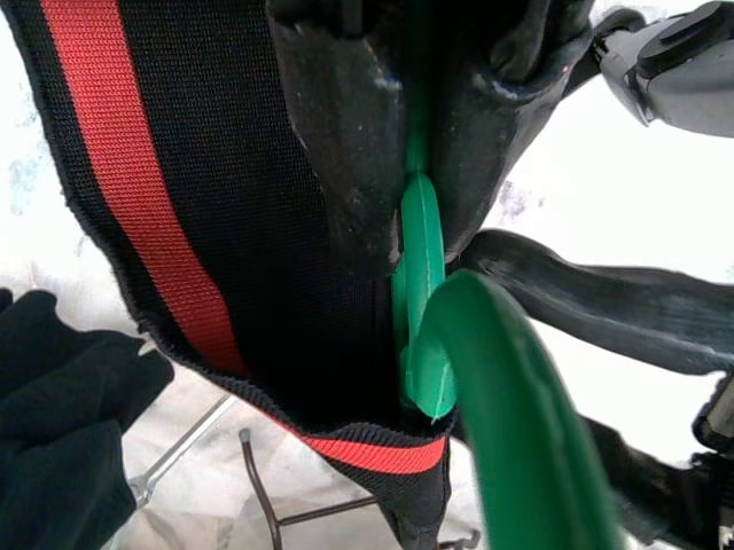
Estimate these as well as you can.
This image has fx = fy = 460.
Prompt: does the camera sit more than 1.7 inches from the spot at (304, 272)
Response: Yes.

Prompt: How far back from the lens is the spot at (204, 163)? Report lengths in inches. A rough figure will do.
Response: 4 inches.

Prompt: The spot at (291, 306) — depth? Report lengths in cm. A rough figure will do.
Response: 11 centimeters.

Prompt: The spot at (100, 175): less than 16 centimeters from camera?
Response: Yes.

